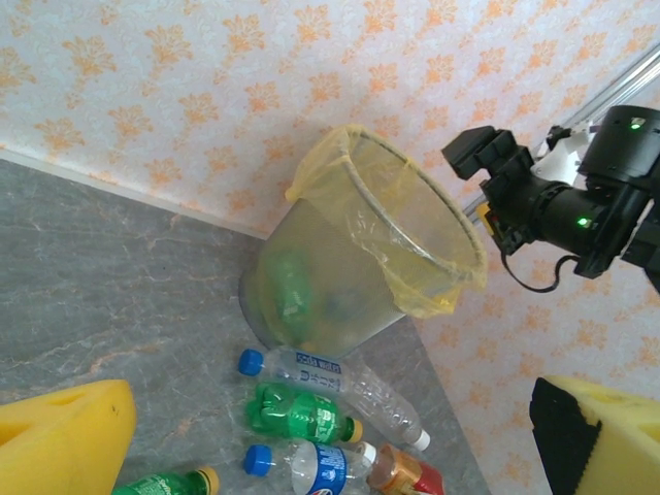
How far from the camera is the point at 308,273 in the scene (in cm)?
52.1

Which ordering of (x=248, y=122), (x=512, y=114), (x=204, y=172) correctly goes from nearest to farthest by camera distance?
1. (x=248, y=122)
2. (x=204, y=172)
3. (x=512, y=114)

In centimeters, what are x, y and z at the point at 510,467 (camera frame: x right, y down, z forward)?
(34.8, 41.1, 75.3)

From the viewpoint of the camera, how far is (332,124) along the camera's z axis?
2.196 ft

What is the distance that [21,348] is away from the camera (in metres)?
0.39

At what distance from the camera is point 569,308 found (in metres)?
0.75

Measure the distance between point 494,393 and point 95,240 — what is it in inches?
30.07

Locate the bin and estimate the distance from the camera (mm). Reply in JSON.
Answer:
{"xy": [340, 278], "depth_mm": 497}

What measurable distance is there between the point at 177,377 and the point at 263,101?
40.1 centimetres

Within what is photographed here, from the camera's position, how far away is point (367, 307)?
518 millimetres

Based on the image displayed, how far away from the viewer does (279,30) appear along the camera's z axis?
535mm

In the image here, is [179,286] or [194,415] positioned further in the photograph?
[179,286]

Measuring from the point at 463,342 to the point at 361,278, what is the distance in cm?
51.2

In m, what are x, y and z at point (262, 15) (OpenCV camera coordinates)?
(-0.080, -0.297, 0.515)

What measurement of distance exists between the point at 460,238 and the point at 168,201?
470 millimetres

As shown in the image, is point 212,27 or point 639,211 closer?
point 639,211

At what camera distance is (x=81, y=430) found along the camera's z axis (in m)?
0.08

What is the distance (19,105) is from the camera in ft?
1.68
